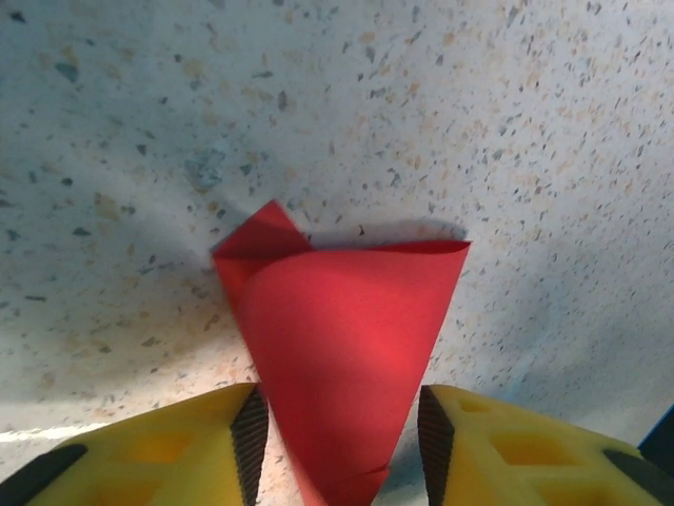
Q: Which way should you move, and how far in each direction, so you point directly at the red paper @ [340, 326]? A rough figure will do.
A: 1 mm to the left, 5 mm up
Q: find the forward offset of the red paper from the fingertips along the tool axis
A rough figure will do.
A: approximately 22 mm
